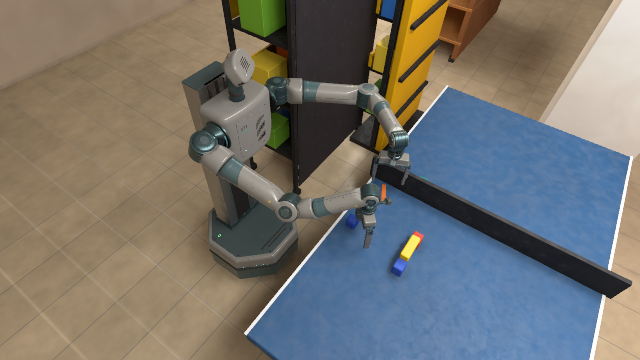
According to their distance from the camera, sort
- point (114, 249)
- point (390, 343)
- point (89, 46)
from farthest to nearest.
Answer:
point (89, 46) → point (114, 249) → point (390, 343)

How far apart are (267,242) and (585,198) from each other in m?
1.714

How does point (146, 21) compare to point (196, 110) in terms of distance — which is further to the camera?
point (146, 21)

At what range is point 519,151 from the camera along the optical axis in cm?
206.4

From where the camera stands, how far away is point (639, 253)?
2564 millimetres

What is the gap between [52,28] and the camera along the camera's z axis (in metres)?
3.639

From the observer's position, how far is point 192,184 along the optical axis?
2841 mm

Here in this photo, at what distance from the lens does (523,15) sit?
485.5cm

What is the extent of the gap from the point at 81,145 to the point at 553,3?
19.664 feet

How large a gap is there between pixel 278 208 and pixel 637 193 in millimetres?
3035

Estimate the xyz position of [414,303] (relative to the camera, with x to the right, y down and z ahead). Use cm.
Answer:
(37.7, 49.3, 147.9)

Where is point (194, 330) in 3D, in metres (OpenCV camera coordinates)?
(-0.725, 0.869, 2.139)

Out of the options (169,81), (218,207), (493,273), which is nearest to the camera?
(493,273)

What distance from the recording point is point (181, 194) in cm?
277.6

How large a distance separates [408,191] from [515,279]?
59.3cm

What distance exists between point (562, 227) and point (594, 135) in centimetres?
121.3

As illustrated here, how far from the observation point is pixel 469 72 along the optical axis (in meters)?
3.952

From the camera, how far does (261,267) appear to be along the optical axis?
88.15 inches

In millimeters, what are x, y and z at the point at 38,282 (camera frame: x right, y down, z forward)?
(-1746, 636, 2298)

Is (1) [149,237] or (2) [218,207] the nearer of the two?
(2) [218,207]

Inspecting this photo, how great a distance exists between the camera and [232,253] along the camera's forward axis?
2178 millimetres

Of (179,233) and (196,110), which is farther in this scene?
(179,233)

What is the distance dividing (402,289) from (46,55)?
13.565ft
